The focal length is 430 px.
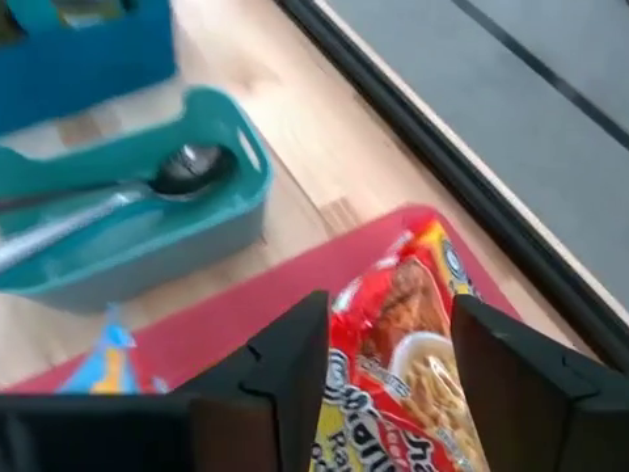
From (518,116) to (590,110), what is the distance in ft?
1.067

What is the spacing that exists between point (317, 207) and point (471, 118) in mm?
1441

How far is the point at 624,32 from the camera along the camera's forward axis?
187.6 centimetres

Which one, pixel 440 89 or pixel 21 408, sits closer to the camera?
pixel 21 408

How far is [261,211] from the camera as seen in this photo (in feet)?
0.852

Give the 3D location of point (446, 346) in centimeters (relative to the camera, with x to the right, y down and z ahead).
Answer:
(4.5, 3.8, 14.2)

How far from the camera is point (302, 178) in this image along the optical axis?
1.051ft

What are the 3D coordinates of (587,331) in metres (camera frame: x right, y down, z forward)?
(0.176, 0.061, 0.259)

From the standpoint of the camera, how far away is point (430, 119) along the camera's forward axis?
333 millimetres

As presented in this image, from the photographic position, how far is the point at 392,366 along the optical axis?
5.41 inches

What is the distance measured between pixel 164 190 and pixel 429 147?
19.3 cm

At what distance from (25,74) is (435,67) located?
1647 mm

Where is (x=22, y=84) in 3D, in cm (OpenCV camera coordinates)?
(-19.6, -10.2, 30.5)

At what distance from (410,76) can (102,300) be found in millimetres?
1631

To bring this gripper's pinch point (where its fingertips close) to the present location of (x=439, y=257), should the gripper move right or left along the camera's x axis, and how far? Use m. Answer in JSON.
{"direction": "right", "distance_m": 0.032}

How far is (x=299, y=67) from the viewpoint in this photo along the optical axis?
380 mm

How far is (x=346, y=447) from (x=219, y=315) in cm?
10.2

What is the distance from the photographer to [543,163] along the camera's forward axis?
1466 millimetres

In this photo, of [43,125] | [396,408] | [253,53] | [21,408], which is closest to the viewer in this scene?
[21,408]

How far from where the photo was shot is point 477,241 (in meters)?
0.298

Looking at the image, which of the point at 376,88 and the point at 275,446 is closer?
the point at 275,446

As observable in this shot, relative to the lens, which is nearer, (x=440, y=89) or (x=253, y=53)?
(x=253, y=53)

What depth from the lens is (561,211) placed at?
4.478ft

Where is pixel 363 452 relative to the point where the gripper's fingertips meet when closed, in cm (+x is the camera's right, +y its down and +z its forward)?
(-0.4, 5.1, 2.7)

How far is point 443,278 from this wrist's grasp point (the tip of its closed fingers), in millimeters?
68

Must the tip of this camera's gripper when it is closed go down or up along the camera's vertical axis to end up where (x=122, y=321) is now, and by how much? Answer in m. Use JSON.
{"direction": "down", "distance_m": 0.032}

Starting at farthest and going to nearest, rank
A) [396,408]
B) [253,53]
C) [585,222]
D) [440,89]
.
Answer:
[440,89] → [585,222] → [253,53] → [396,408]
